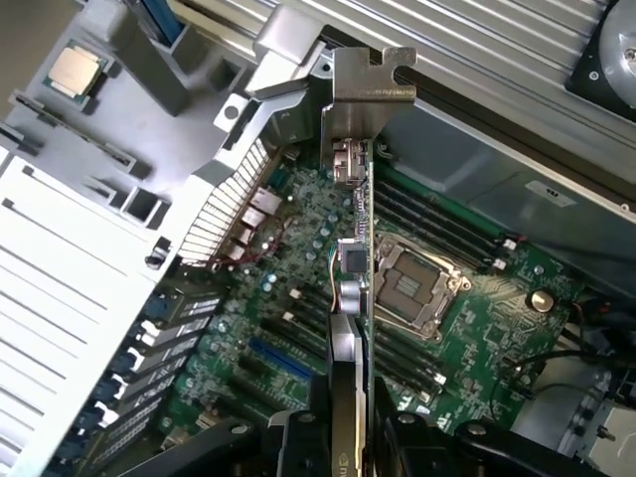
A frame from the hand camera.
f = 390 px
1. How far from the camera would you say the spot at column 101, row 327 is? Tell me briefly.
It's roughly 8.6 in from the lens.
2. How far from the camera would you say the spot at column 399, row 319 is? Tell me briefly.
It's roughly 14.1 in from the lens.
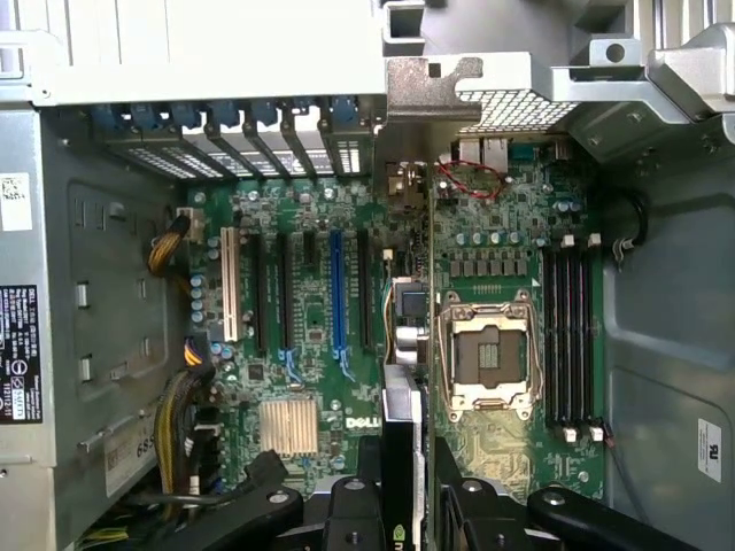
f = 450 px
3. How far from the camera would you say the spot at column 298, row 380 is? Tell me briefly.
It's roughly 13.6 in from the lens.
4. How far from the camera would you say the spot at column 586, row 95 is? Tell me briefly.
It's roughly 8.5 in from the lens.
